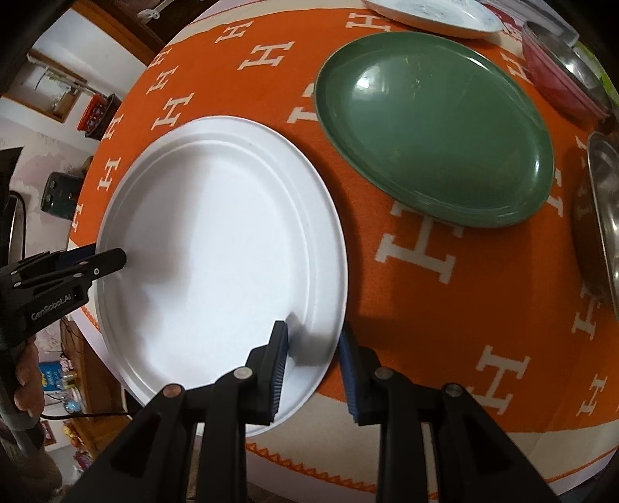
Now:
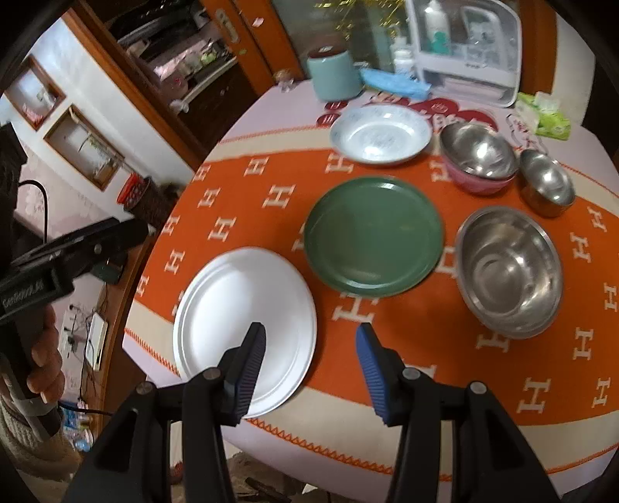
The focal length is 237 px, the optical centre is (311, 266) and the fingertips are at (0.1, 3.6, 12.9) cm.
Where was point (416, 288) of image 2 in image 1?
[524, 222]
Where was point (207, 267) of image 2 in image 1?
[138, 161]
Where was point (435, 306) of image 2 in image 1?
[542, 257]
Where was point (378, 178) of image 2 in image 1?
[440, 40]
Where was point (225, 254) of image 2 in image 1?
[169, 136]
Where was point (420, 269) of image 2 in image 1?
[531, 193]
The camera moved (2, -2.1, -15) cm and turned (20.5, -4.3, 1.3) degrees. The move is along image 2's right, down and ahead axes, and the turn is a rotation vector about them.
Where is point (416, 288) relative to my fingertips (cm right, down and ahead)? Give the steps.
Match in image 1: (524, 222)
Lens distortion: too large to triangulate
Depth by eye ≈ 24.8 cm
Right of the camera ≈ 11.8 cm
Down from the camera ≈ 2.4 cm
Offset = (right, down, depth) - fingertips = (11.8, 2.4, 24.8) - (0.1, 3.6, 12.9) = (11.7, -1.2, 11.9) cm
Between the fingers? no
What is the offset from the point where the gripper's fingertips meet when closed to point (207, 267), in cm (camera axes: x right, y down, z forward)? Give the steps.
Match in image 1: (138, 161)
Lens distortion: too large to triangulate
Depth by eye ≈ 32.8 cm
Right of the camera ≈ -15.4 cm
Down from the camera ≈ 0.0 cm
Offset = (right, down, depth) - fingertips = (-15.4, 0.0, 32.8) - (0.1, 3.6, 12.9) = (-15.5, -3.6, 19.9) cm
Between the fingers? no
